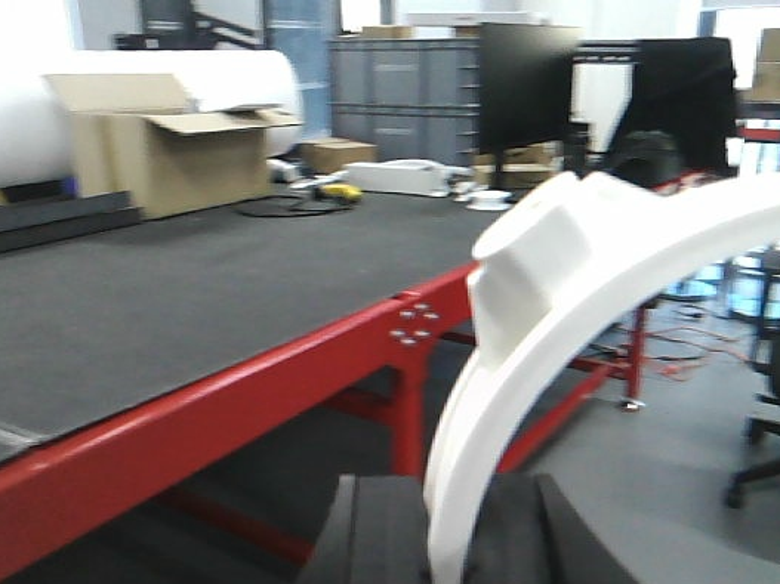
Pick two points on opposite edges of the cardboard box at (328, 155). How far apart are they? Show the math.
Physical size ≈ 25.9 cm
Endpoints: (301, 155), (376, 155)
Size in the image = 376 - 301 = 75 px
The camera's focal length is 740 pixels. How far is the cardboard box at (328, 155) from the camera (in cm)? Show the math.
Depth = focal length × physical size / size in the image = 740 × 25.9 / 75 = 255.5 cm
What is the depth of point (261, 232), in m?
1.720
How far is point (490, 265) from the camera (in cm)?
11.6
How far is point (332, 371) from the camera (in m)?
1.141
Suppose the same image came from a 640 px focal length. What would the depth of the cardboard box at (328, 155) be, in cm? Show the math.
Depth = focal length × physical size / size in the image = 640 × 25.9 / 75 = 221.0 cm
